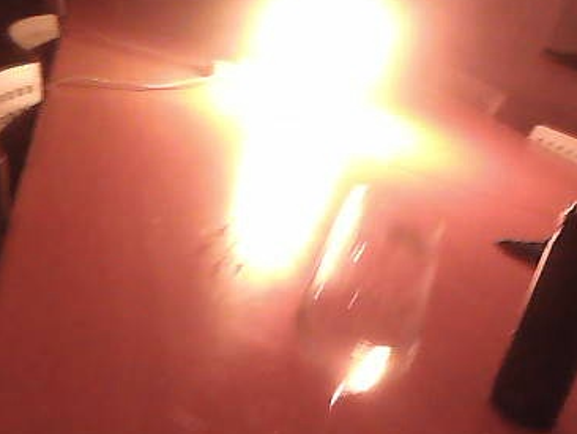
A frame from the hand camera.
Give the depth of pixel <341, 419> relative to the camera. 61.2 cm
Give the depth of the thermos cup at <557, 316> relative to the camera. 64.2 cm
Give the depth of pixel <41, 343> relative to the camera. 59.5 cm
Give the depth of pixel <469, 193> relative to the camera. 133.7 cm
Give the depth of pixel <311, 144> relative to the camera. 137.8 cm
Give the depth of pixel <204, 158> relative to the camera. 113.6 cm
